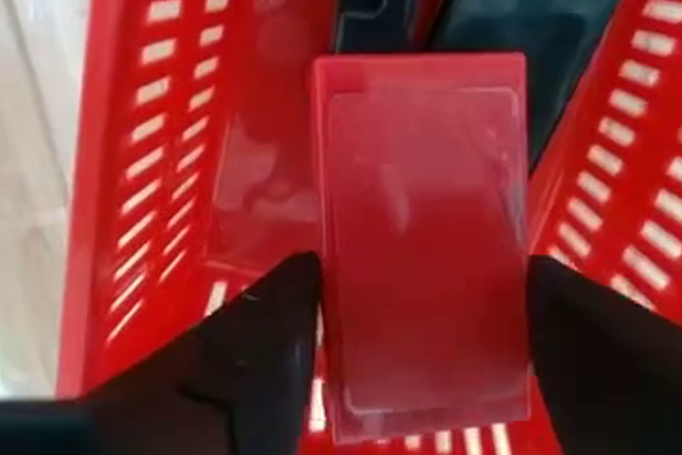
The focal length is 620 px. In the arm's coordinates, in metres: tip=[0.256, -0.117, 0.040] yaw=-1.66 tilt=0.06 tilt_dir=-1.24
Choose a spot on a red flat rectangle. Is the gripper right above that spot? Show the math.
Red flat rectangle: at (424, 240)
Spot straight below the gripper: (422, 281)
Error right in the image ≈ -0.002 m
Error up in the image ≈ 0.012 m
Image right, in the arm's axes = (cos(yaw), sin(yaw)) = (cos(-1.66), sin(-1.66)) = (-0.089, -0.996)
Image up, in the arm's axes = (-sin(yaw), cos(yaw)) = (0.996, -0.089)
Move = error right * image right + error up * image up = -0.002 * (-0.089, -0.996) + 0.012 * (0.996, -0.089) = (0.012, 0.001) m
New position = tip + move = (0.256, -0.117) + (0.012, 0.001) = (0.268, -0.116) m
Distance to move = sqrt(0.012^2 + 0.001^2) = 0.012 m
Lined up (within 0.02 m)? 0.012 < 0.02, so yes
